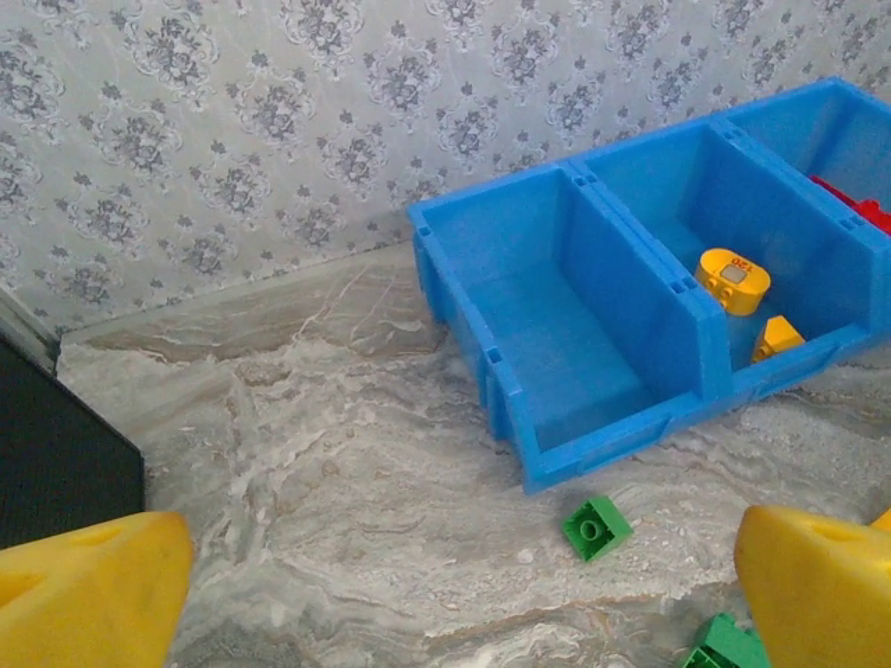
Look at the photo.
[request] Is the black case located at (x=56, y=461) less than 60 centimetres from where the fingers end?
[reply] yes
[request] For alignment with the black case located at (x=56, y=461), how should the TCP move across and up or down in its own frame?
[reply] left 24.2 centimetres / down 13.7 centimetres
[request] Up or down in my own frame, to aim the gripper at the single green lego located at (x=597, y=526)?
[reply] down
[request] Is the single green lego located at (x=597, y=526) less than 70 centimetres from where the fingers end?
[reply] yes
